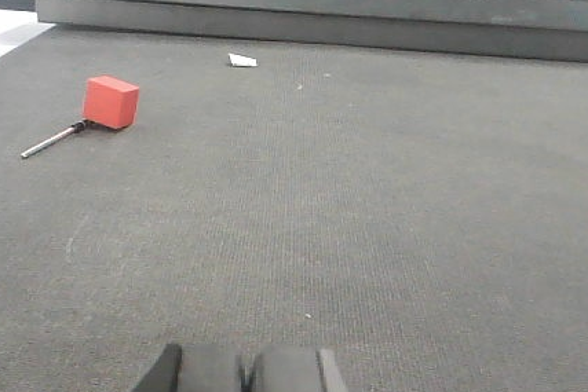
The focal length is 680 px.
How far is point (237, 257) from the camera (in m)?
0.411
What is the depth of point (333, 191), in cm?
51.0
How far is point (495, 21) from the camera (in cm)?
97.0
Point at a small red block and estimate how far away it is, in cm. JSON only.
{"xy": [109, 102], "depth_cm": 59.8}
